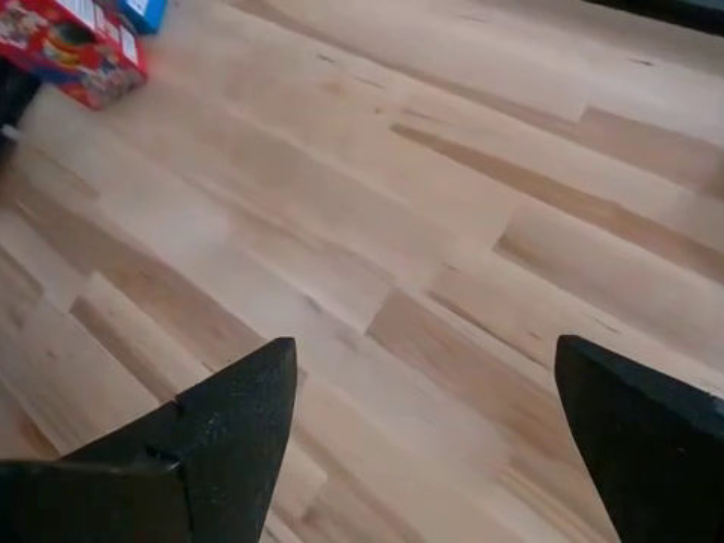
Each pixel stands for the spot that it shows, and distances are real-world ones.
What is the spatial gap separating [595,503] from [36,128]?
0.61 metres

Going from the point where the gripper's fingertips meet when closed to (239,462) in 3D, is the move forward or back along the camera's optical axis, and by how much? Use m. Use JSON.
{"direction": "back", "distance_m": 0.033}

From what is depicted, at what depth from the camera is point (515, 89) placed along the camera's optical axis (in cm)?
33.6

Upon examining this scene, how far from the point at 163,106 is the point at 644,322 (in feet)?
1.43

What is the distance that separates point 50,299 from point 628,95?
49.9 cm

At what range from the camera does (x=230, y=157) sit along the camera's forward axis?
418 mm

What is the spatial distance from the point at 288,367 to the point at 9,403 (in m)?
0.47

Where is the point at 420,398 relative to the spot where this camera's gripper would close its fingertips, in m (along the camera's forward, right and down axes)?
(0.201, 0.021, 0.062)

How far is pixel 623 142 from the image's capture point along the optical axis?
300 mm

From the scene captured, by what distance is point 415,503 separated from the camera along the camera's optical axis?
29.5cm

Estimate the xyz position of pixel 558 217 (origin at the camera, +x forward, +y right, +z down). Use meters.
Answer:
(0.304, 0.125, -0.034)

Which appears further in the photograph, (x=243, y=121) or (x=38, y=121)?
(x=38, y=121)

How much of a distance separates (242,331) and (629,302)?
0.27 meters

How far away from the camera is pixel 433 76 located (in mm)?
363

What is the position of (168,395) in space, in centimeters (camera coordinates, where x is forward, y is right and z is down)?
(38.3, -14.9, 9.6)

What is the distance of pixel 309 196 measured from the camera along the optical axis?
0.38 meters

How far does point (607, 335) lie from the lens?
278mm

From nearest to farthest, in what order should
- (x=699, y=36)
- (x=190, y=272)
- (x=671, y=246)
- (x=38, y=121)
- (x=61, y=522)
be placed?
1. (x=61, y=522)
2. (x=671, y=246)
3. (x=699, y=36)
4. (x=190, y=272)
5. (x=38, y=121)

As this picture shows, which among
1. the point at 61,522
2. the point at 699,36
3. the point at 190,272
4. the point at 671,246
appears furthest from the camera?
the point at 190,272

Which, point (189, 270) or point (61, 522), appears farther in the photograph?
point (189, 270)

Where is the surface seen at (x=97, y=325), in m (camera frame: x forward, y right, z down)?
(0.428, -0.226, 0.046)

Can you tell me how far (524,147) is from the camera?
323mm

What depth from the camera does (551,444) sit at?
0.28 meters

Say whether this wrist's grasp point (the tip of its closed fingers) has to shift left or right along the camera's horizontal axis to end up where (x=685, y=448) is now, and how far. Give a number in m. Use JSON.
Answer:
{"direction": "right", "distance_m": 0.028}

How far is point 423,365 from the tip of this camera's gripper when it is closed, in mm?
211

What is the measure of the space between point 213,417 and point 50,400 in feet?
1.46

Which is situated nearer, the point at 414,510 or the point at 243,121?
the point at 414,510
